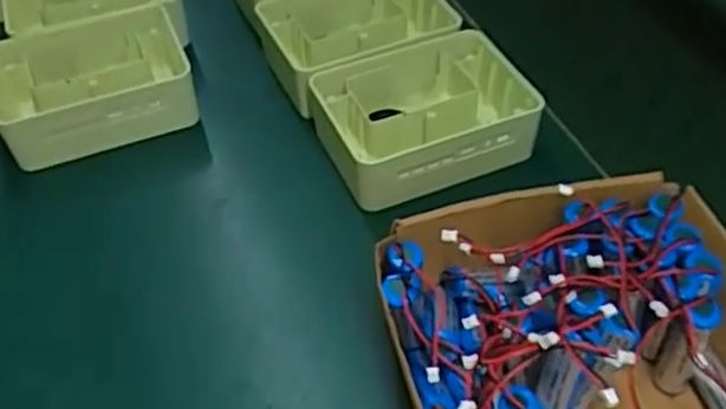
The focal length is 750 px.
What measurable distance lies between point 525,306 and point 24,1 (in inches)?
22.28

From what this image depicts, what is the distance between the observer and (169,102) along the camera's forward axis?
554 millimetres

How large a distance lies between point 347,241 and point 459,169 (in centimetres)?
9.4

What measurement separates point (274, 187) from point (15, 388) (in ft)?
0.685

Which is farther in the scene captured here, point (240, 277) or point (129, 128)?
point (129, 128)

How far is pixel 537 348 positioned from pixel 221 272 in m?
0.245

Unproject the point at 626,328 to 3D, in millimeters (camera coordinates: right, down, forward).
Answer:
(127, 60, 363)

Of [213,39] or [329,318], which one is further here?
[213,39]

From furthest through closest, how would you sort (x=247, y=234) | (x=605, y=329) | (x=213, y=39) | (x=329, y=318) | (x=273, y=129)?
(x=213, y=39) → (x=273, y=129) → (x=247, y=234) → (x=329, y=318) → (x=605, y=329)

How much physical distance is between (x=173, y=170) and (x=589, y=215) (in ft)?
1.006

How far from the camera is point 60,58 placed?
2.080 feet

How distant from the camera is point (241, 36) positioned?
2.840 feet

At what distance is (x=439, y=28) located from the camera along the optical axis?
582 mm

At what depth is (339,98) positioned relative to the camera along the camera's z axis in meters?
0.552

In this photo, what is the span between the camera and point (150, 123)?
0.568 m

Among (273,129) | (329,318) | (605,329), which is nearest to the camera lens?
(605,329)

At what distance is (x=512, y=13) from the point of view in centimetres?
122.3

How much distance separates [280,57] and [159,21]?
0.104 meters

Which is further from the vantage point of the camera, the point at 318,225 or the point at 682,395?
the point at 318,225

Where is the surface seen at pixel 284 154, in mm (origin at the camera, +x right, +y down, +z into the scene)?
(-59, -38, 564)

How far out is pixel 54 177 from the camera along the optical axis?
55.9 centimetres

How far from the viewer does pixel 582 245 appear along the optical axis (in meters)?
0.401

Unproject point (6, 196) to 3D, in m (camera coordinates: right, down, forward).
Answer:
(-0.254, -0.005, 0.538)
